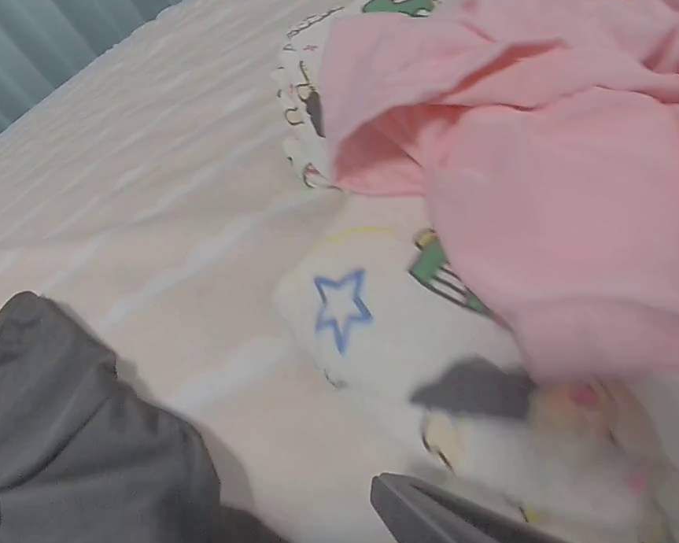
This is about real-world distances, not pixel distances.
What distance is there between the spot at pixel (x=431, y=541) and the spot at pixel (x=448, y=536)? No need to be exact.
5 millimeters.
Compare the depth of the spot at pixel (x=437, y=363) and the spot at pixel (x=23, y=16); which is closer to the camera?
Options: the spot at pixel (x=23, y=16) | the spot at pixel (x=437, y=363)
the spot at pixel (x=437, y=363)
I need to know: is the spot at pixel (x=273, y=479) nearer the camera than the spot at pixel (x=448, y=536) is?
Options: Yes | No
No
Work out how far the spot at pixel (x=238, y=86) is from the camera's viewpoint.
Options: 233 millimeters | 158 millimeters | 343 millimeters | 506 millimeters
343 millimeters
Range to the spot at pixel (x=510, y=319)?
Options: 229 millimeters | 51 millimeters | 109 millimeters | 484 millimeters
109 millimeters
distance from the spot at pixel (x=23, y=16) to the spot at pixel (x=510, y=319)?
Options: 1420 millimeters | 839 millimeters
1420 millimeters
